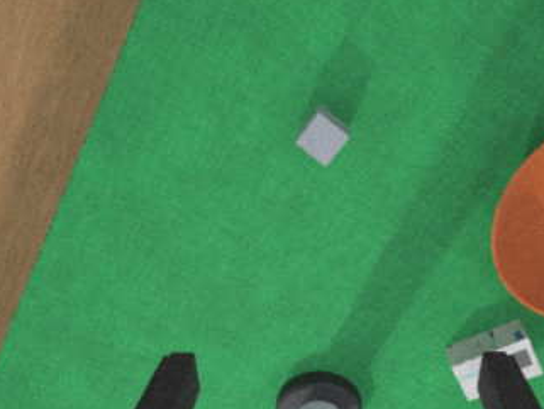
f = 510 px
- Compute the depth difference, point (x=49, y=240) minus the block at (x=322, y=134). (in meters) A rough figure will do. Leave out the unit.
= 0.09
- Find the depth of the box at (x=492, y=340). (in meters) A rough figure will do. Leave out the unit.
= 0.45
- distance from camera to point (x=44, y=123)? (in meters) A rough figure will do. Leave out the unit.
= 1.13
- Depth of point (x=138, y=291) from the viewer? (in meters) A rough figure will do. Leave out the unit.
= 0.49
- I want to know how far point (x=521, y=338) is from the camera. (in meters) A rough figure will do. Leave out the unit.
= 0.43
